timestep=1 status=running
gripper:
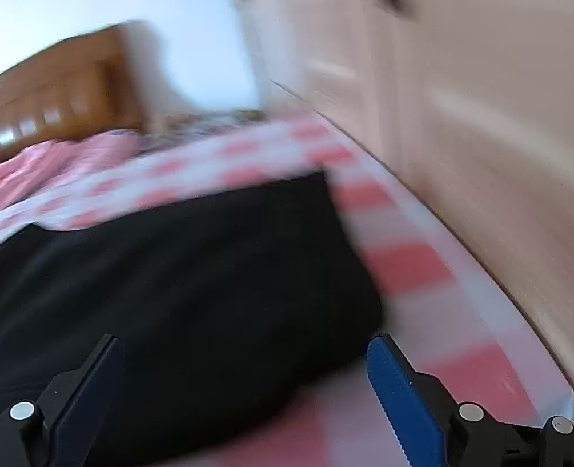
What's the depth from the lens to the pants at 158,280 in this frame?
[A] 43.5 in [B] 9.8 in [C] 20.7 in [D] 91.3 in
[B] 9.8 in
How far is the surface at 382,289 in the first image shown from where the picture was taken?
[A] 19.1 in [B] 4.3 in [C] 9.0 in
[C] 9.0 in
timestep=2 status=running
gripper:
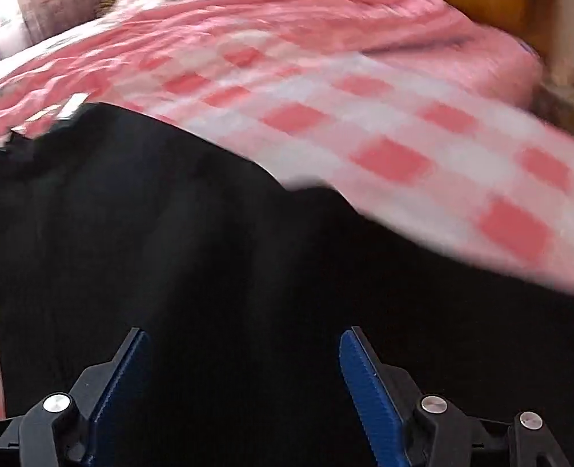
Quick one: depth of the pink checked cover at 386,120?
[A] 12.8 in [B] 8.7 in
[A] 12.8 in
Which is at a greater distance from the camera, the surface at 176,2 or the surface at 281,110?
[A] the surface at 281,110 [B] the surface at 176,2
[B] the surface at 176,2
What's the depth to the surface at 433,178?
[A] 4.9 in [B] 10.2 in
[B] 10.2 in
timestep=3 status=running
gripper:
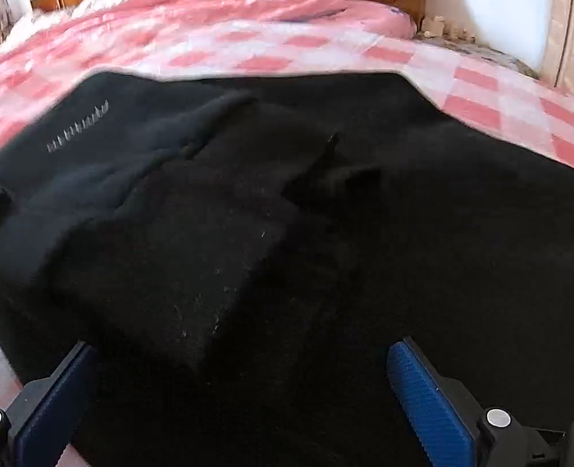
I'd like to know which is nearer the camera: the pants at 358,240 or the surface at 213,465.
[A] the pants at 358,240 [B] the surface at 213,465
[B] the surface at 213,465
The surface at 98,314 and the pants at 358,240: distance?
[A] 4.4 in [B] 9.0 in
[A] 4.4 in
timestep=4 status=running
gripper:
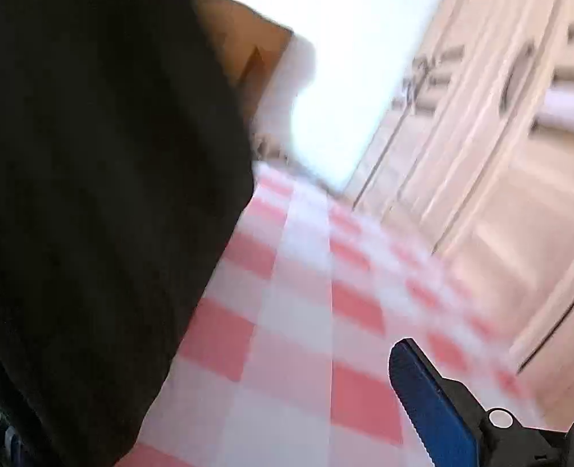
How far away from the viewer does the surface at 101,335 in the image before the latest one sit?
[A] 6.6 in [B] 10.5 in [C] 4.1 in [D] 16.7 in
[C] 4.1 in
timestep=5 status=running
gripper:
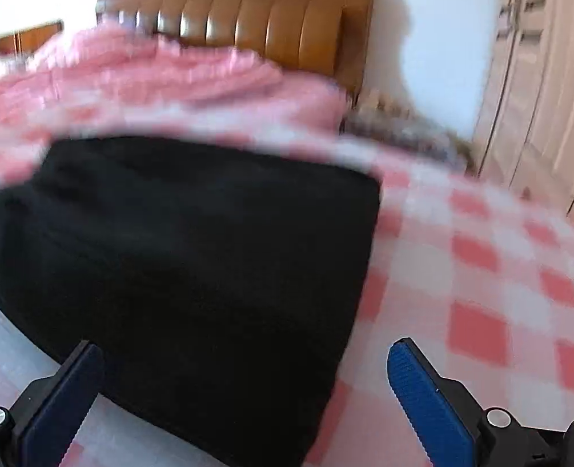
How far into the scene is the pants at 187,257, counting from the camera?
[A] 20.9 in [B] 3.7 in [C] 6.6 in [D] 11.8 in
[C] 6.6 in
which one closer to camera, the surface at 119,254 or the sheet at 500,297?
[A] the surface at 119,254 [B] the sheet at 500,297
[A] the surface at 119,254
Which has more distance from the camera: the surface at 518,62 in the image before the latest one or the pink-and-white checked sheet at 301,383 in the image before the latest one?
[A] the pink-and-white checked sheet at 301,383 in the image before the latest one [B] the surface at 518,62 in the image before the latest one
[B] the surface at 518,62 in the image before the latest one
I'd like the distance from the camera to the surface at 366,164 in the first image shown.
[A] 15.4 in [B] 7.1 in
[A] 15.4 in
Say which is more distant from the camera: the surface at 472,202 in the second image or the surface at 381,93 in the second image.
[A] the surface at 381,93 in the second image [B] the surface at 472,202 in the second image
[A] the surface at 381,93 in the second image
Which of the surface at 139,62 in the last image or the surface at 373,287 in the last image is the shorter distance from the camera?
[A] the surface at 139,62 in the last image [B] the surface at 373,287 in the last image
[B] the surface at 373,287 in the last image
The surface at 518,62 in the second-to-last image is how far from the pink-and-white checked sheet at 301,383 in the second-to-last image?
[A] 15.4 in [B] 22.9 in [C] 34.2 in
[C] 34.2 in
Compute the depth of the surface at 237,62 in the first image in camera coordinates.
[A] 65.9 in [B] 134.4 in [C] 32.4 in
[A] 65.9 in
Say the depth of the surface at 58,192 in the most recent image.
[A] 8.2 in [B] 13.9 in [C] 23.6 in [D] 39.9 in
[A] 8.2 in
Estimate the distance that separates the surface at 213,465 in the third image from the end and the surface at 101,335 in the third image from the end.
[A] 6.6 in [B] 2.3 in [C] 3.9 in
[B] 2.3 in
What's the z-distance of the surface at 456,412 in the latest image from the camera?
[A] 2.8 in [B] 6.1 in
[A] 2.8 in
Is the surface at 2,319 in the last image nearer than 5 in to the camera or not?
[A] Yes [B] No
[B] No
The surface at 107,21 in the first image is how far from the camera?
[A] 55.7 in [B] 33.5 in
[A] 55.7 in
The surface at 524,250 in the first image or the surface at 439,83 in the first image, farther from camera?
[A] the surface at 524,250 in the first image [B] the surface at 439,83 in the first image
[B] the surface at 439,83 in the first image
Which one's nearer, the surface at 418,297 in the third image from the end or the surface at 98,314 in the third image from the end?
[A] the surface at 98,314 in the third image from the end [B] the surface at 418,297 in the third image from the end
[A] the surface at 98,314 in the third image from the end
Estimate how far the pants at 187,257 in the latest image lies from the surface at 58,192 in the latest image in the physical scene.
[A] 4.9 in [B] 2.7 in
[A] 4.9 in
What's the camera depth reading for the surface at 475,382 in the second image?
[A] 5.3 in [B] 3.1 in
[A] 5.3 in
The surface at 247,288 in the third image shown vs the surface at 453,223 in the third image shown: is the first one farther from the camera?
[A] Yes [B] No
[B] No
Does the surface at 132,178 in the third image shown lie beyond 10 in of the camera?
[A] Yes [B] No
[B] No
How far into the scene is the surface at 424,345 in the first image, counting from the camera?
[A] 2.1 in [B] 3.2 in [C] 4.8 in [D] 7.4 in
[D] 7.4 in
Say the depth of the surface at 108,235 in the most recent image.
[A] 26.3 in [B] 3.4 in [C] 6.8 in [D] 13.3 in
[C] 6.8 in
